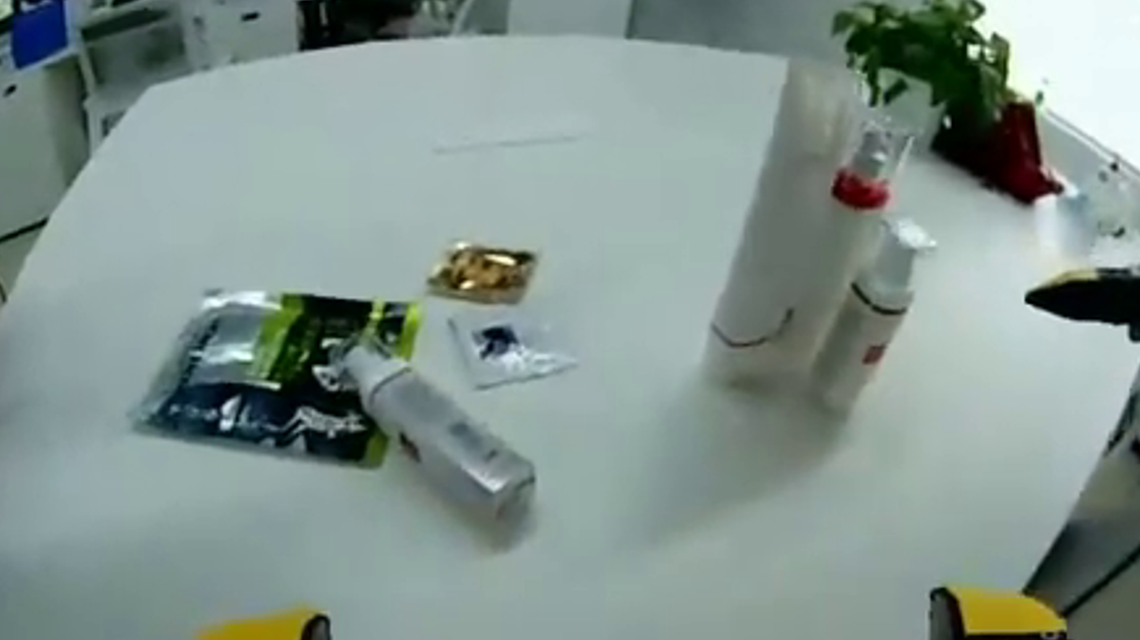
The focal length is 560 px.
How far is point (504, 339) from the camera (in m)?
0.32
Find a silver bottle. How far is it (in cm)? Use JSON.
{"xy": [444, 431], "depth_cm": 22.9}
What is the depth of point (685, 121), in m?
0.69
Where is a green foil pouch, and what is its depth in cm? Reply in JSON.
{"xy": [266, 373], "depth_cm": 26.4}
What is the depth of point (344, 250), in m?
0.36
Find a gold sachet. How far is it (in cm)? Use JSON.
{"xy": [480, 271], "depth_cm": 36.6}
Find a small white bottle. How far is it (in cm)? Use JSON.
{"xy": [874, 316], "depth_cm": 26.4}
